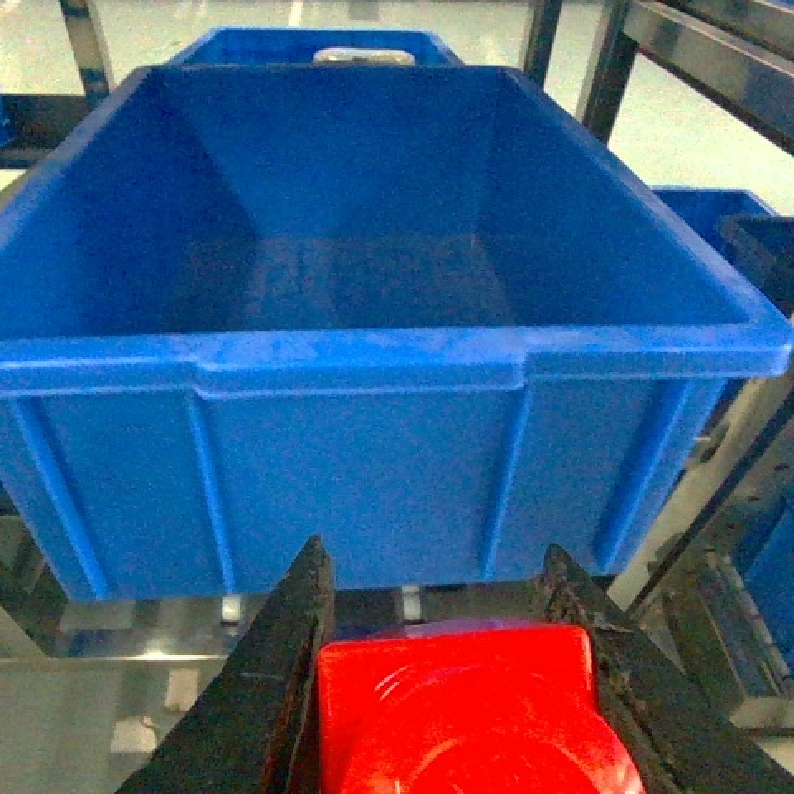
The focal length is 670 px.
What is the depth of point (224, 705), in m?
0.065
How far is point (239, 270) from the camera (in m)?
0.647
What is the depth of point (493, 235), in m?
0.655
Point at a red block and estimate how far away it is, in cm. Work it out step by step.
Position in the image: (454, 707)
Endpoints: (320, 707), (596, 707)
Apparent size = 596 - 320 = 276 px
True size ≈ 2.9 cm
Depth = focal length × true size / apparent size = 670 × 2.9 / 276 = 7.0 cm
